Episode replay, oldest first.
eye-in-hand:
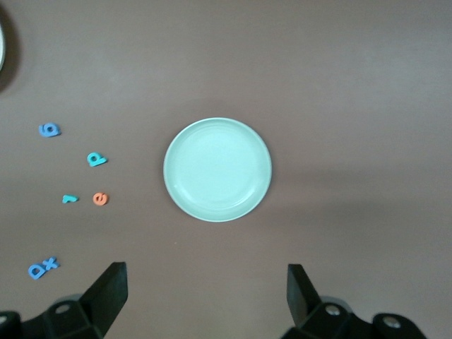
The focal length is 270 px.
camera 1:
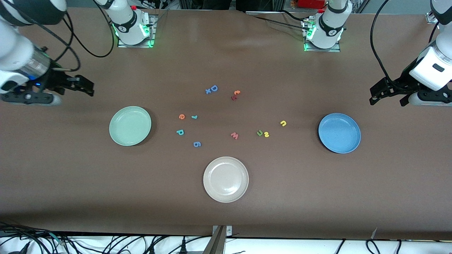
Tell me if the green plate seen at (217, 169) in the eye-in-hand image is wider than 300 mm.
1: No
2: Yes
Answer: 1
